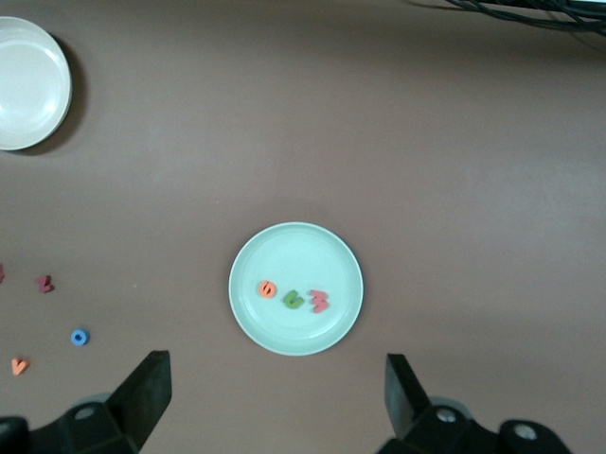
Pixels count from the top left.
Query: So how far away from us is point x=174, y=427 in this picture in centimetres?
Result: 58 centimeters
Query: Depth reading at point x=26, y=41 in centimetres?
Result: 56 centimeters
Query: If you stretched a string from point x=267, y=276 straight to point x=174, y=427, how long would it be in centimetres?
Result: 29 centimeters
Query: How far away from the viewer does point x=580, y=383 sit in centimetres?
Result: 54 centimeters
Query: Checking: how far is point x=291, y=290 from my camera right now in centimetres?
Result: 56 centimeters
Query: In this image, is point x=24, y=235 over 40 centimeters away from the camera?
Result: Yes
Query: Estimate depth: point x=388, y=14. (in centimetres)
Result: 54 centimeters
